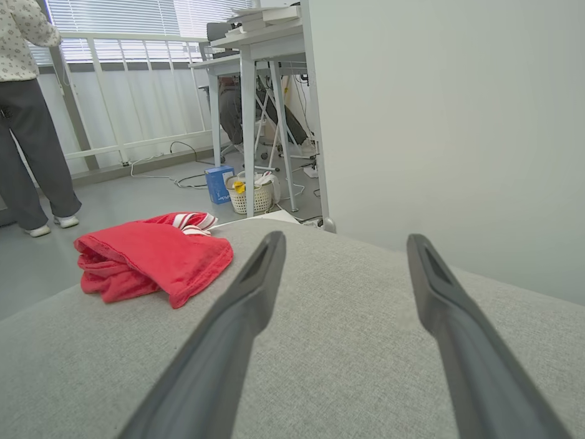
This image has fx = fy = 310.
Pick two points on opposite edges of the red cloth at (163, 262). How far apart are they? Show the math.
True size ≈ 19.3 cm
Edges: (81, 281), (231, 248)
Size in the image = √((231 - 81)² + (281 - 248)²) = 154 px
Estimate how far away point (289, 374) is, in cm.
23.1
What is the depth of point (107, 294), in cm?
34.0
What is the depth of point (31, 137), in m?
1.291
